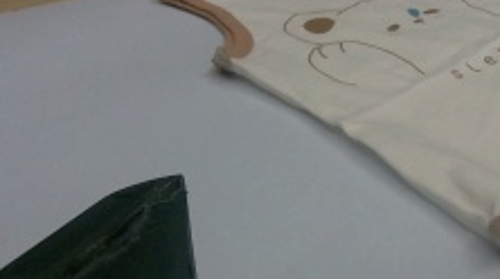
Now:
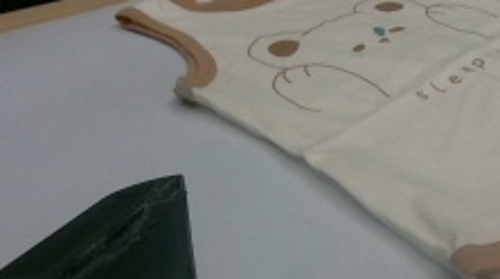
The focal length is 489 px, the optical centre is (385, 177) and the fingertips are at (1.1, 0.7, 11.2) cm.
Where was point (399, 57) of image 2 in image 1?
[434, 37]
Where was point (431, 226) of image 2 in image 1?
[468, 195]
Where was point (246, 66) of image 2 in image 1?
[282, 41]
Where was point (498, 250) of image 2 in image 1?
out of view
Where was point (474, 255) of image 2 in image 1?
out of view
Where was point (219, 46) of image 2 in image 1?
[255, 21]
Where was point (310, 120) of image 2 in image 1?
[346, 93]
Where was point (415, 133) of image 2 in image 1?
[451, 109]
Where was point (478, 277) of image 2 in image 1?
out of view
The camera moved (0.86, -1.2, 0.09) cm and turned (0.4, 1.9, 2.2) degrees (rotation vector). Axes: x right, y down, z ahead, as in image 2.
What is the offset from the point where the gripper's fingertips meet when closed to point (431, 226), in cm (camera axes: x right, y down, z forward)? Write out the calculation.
Match in image 1: (468, 195)
Lens distortion: small
Without the rotation = (468, 195) rotated by (-0.4, -1.9, -2.2) degrees = (452, 195)
Shift in y = 195 - 226 = -31 px
Pixels from centre = 195 - 177 = 18 px
Depth = (focal length * move down - pixels from centre * move ahead) / shift = (489 * (-1.2) - 18 * 0.09) / (-31) = (-586.8 - 1.62) / (-31) = -588.42 / (-31) = 19.0 cm
Right of the camera = (x - centre x) * depth / focal length = (431 - 385) * 19.0 / 489 = 1.8 cm
Down from the camera = (y - centre y) * depth / focal length = (226 - 177) * 19.0 / 489 = 1.9 cm
From the fingertips = (right, down, depth) - fingertips = (1.8, 1.9, 19.0) - (1.1, 0.7, 11.2) = (0.7, 1.2, 7.8) cm
Between the fingers? no
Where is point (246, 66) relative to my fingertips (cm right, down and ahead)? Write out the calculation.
Match in image 1: (282, 41)
Lens distortion: small
Without the rotation = (282, 41) rotated by (-0.4, -1.9, -2.2) degrees = (260, 48)
Shift in y = 48 - 66 = -18 px
Pixels from centre = 48 - 177 = -129 px
Depth = (focal length * move down - pixels from centre * move ahead) / shift = (489 * (-1.2) - (-129) * 0.09) / (-18) = (-586.8 - (-11.61)) / (-18) = -575.19 / (-18) = 32.0 cm
Right of the camera = (x - centre x) * depth / focal length = (246 - 385) * 32.0 / 489 = -9.1 cm
Down from the camera = (y - centre y) * depth / focal length = (66 - 177) * 32.0 / 489 = -7.3 cm
From the fingertips = (right, down, depth) - fingertips = (-9.1, -7.3, 32.0) - (1.1, 0.7, 11.2) = (-10.2, -8.0, 20.8) cm
Between the fingers? no
